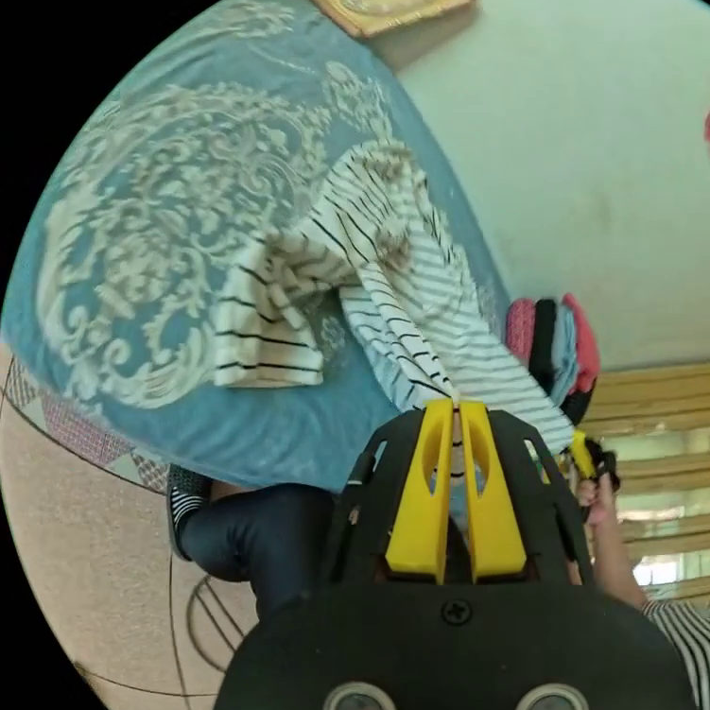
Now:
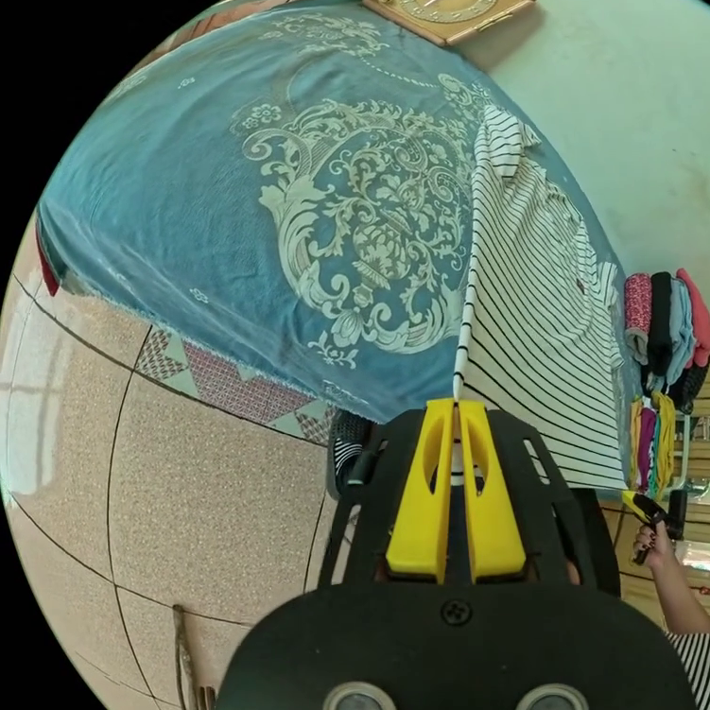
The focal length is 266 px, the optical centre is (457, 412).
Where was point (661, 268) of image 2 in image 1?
[546, 294]
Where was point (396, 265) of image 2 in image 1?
[150, 283]
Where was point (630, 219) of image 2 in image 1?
[518, 243]
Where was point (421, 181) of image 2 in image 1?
[229, 170]
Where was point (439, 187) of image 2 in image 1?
[253, 178]
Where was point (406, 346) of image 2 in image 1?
[148, 398]
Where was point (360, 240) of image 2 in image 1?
[114, 255]
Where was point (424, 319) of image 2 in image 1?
[174, 357]
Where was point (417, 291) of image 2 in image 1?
[170, 318]
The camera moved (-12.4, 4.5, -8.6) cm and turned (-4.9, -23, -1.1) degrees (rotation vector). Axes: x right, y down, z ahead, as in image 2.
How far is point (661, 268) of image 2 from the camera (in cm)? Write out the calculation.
In image 1: (546, 294)
Lens distortion: too large to triangulate
Depth ≈ 104.2 cm
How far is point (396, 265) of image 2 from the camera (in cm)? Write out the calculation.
In image 1: (150, 283)
Lens distortion: too large to triangulate
Depth ≈ 27.7 cm
